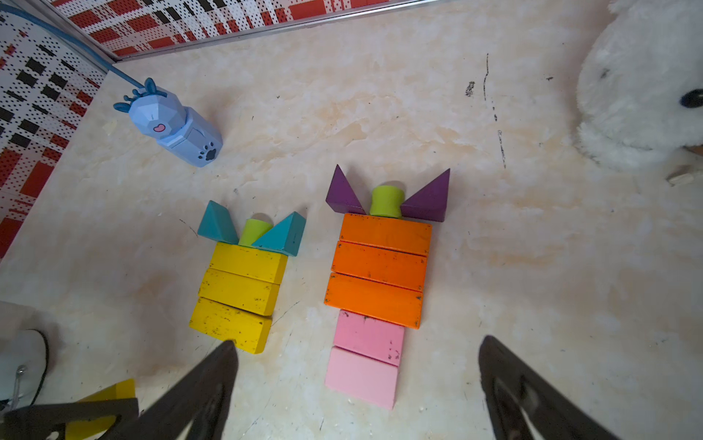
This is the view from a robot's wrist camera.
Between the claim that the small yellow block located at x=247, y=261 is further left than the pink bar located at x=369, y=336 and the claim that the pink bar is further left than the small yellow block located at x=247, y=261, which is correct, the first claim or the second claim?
the first claim
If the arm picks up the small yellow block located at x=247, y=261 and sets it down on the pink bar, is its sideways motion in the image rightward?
yes
